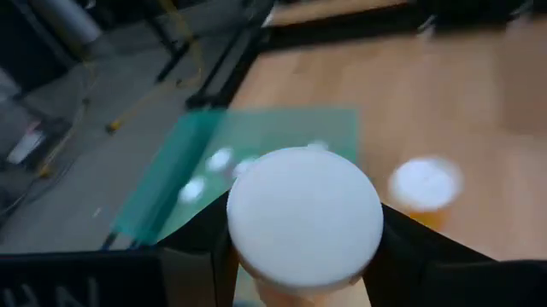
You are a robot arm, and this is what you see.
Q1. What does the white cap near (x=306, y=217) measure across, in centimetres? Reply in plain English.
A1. Measured across, the white cap near (x=306, y=217) comes to 4 centimeters.

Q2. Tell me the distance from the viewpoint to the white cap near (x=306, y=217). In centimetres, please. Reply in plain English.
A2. Relative to the camera, the white cap near (x=306, y=217) sits at a depth of 7 centimeters.

